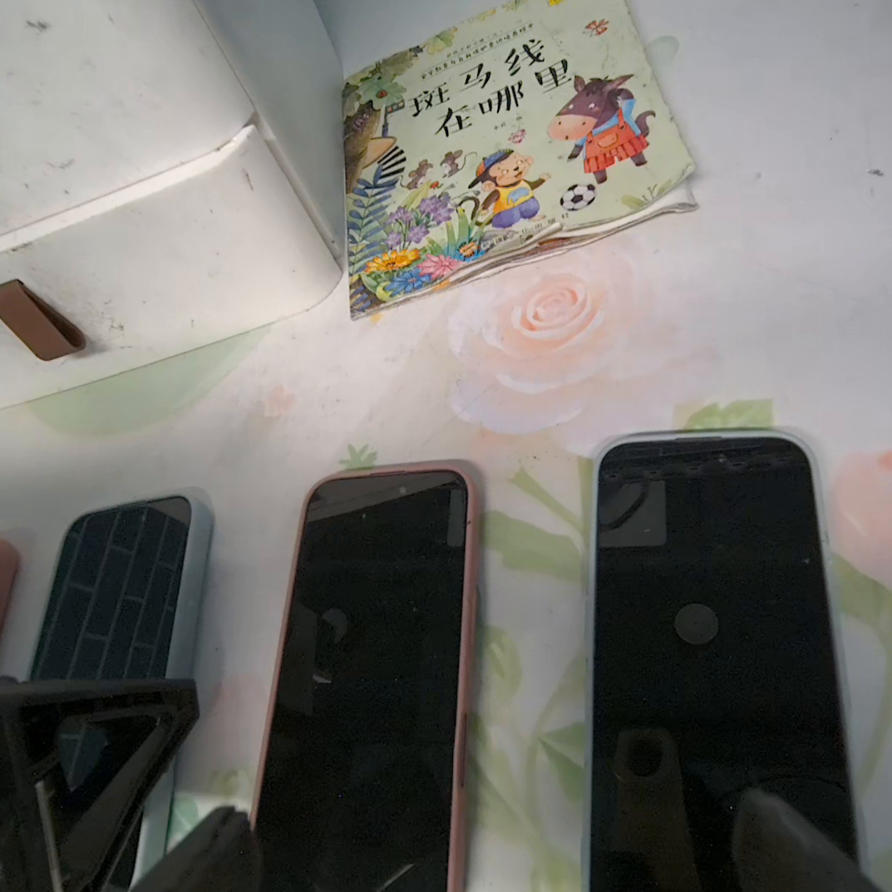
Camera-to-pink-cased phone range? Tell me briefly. 198 mm from the camera.
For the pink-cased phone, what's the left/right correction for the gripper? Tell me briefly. 38 mm left to line up with the pink-cased phone.
